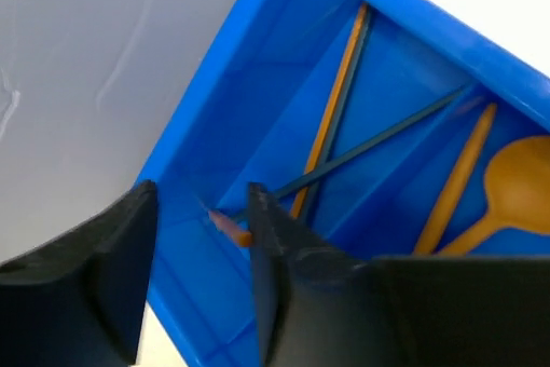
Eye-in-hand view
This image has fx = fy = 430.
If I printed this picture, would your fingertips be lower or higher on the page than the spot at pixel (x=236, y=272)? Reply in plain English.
In the picture, the fingertips appear higher than the spot at pixel (x=236, y=272).
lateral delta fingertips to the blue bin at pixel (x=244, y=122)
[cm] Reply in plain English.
The left/right displacement of the blue bin relative to the tool tip is 2.1cm to the right.
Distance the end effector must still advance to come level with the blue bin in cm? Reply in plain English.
Along the tool axis, the blue bin sits beyond the tool tip by 8.5cm.
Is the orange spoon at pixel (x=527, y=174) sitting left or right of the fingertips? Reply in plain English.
Relative to my fingers, the orange spoon at pixel (x=527, y=174) is on my right.
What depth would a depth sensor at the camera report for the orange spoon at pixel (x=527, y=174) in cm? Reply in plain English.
The camera is separated from the orange spoon at pixel (x=527, y=174) by 17.7cm.
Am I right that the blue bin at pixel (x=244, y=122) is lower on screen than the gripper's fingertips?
No.
